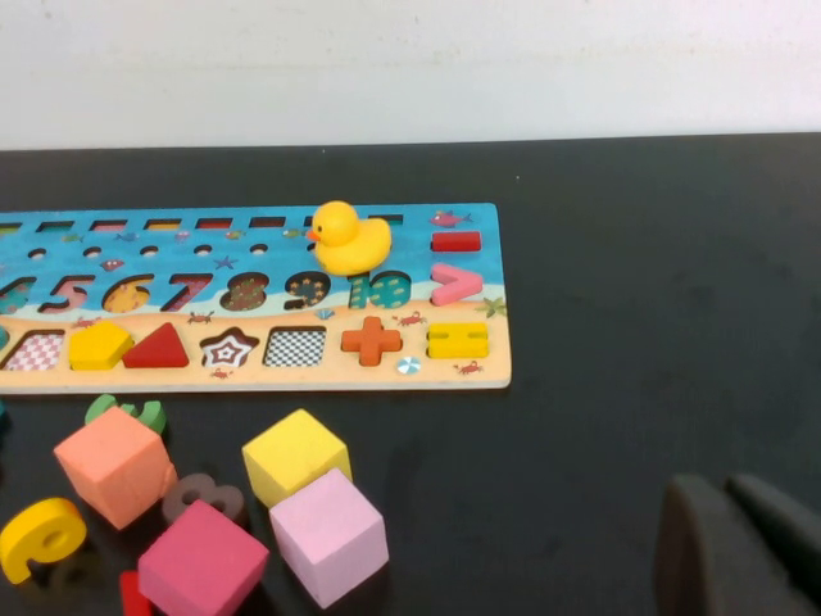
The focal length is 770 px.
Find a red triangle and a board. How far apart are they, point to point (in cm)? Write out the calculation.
Red triangle: at (160, 349), depth ≈ 39.9 cm
Board: at (235, 288), depth ≈ 44.5 cm
Difference in the image plane ≈ 4.4 cm
Depth difference = 44.5 - 39.9 = 4.6 cm
Total distance = √(difference in the image plane² + depth difference²) = √(4.4² + 4.6²) = 6.4 cm
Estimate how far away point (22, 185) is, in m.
0.561
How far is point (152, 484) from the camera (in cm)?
33.1
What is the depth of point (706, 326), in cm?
41.6
